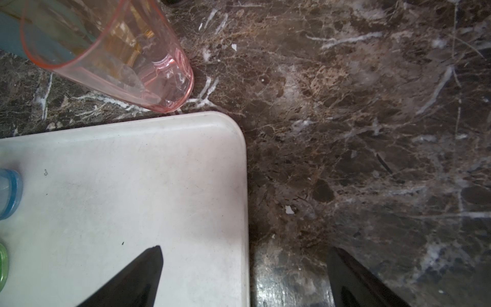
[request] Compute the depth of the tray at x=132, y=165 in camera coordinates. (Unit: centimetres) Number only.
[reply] 18.1
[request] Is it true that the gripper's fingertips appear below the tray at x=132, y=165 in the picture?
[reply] yes
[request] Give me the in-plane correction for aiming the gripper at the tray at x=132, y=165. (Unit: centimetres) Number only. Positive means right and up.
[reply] (-11.8, 0.0)
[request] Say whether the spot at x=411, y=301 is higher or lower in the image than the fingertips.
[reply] lower
